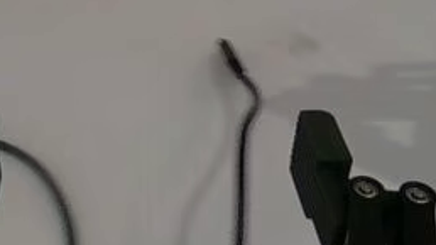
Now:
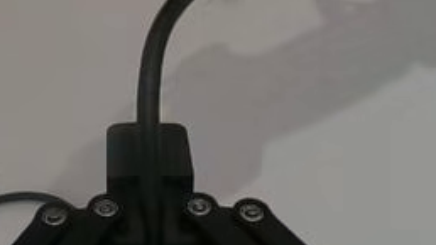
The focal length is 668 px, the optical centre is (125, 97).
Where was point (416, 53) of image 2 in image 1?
out of view
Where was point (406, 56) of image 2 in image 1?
out of view
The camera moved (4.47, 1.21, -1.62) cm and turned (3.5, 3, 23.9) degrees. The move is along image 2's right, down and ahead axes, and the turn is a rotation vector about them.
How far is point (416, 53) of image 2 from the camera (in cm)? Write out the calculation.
Match in image 1: out of view, so can't triangulate
Depth by eye ≈ 33.0 cm
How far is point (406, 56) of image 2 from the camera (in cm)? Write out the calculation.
Match in image 1: out of view, so can't triangulate
Depth by eye ≈ 33.3 cm
